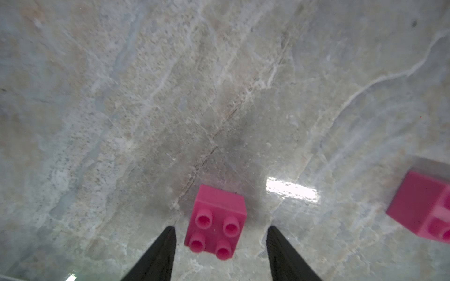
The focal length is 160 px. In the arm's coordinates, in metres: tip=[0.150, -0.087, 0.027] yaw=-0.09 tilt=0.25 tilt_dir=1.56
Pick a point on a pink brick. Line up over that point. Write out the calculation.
Pink brick: pixel (219, 212)
Where the gripper would land: (221, 232)
Error right in the picture ~ -0.001 m
Error up in the picture ~ 0.016 m
Picture right, in the arm's axes = (cos(yaw), sin(yaw)) = (cos(-0.09), sin(-0.09)) = (0.996, -0.090)
Picture up, in the arm's axes = (-sin(yaw), cos(yaw)) = (0.090, 0.996)
Move = error right * picture right + error up * picture up = -0.001 * (0.996, -0.090) + 0.016 * (0.090, 0.996) = (0.000, 0.016) m
Target = tip + move = (0.150, -0.087) + (0.000, 0.016) = (0.150, -0.071) m
Distance to move = sqrt(0.000**2 + 0.016**2) = 0.016 m
Already lined up (within 0.02 m)? 0.016 < 0.02, so yes
